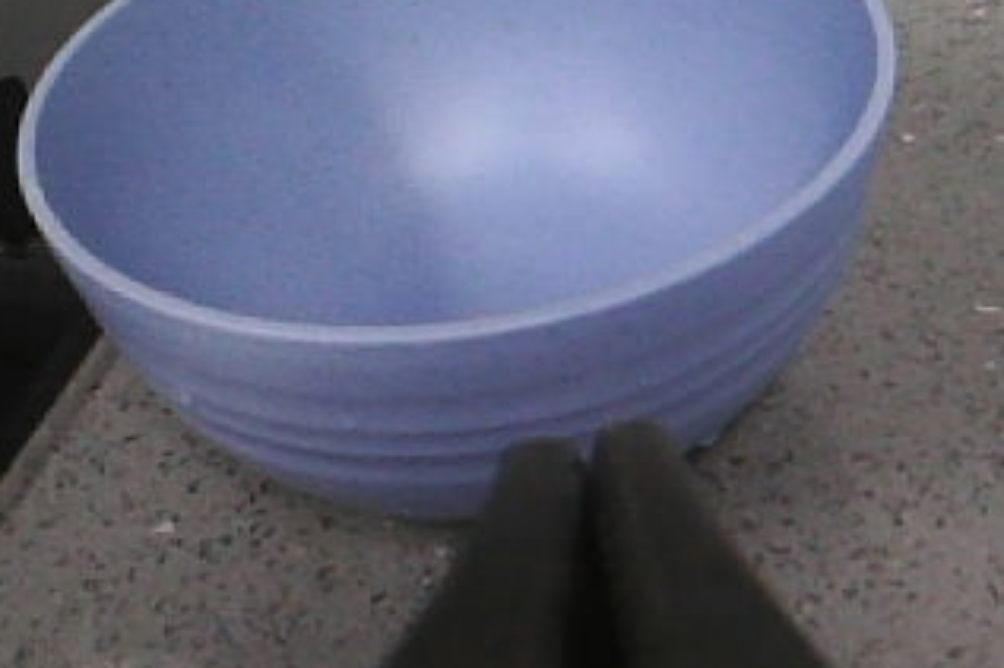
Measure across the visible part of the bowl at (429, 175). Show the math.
True size ≈ 13.1 cm
Edges: (88, 303), (894, 56)
Size in pixels = √((894 - 88)² + (303 - 56)²) = 843 px
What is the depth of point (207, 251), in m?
0.29
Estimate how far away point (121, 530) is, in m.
0.28
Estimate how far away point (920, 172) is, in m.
0.35
